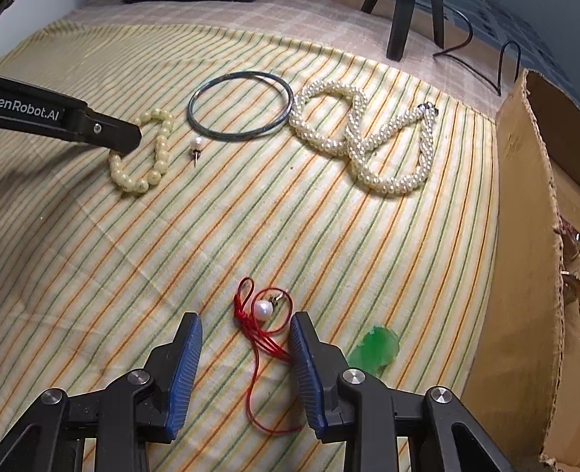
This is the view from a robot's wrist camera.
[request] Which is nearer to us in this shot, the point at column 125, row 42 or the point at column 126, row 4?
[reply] the point at column 125, row 42
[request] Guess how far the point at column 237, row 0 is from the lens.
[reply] 28.9 centimetres
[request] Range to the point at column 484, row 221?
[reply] 15.2 centimetres
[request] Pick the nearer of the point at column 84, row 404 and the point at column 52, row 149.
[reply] the point at column 84, row 404
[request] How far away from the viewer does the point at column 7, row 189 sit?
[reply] 14.1 centimetres
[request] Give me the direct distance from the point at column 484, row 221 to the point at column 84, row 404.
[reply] 20.6 centimetres
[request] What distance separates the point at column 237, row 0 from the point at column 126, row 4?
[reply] 18.3 centimetres
